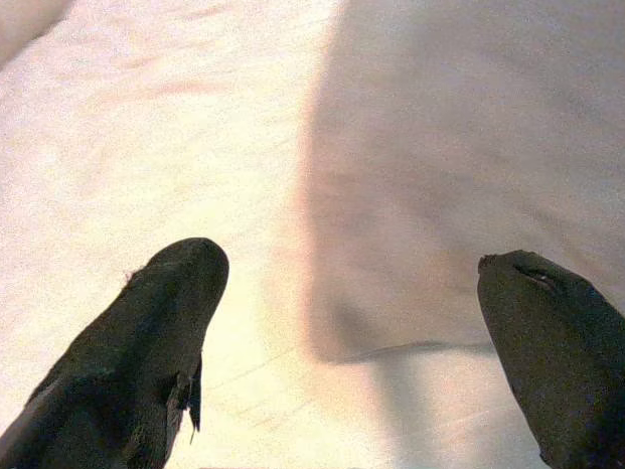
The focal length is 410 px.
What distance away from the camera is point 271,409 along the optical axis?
228 millimetres

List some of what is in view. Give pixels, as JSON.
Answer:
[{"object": "pillow", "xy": [474, 143]}]

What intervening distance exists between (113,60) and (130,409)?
60.4 centimetres

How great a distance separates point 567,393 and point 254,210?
253 millimetres

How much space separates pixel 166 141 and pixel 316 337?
0.27m

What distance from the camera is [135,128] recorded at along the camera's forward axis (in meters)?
0.44

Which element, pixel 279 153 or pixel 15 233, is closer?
pixel 279 153

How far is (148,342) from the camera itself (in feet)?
0.21

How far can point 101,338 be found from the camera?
6.3 cm

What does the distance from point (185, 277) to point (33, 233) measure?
457 mm

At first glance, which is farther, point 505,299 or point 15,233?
point 15,233

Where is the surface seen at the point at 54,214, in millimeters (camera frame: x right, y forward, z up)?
(-276, 440, 21)

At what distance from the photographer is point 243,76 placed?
0.39 m

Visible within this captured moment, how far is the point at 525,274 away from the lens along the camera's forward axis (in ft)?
0.27

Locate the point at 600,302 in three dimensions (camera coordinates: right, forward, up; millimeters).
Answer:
(51, 72, -12)

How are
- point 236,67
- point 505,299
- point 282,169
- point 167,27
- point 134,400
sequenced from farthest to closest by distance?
point 167,27 → point 236,67 → point 282,169 → point 505,299 → point 134,400

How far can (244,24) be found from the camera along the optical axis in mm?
433

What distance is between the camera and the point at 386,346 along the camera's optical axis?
21.2 cm
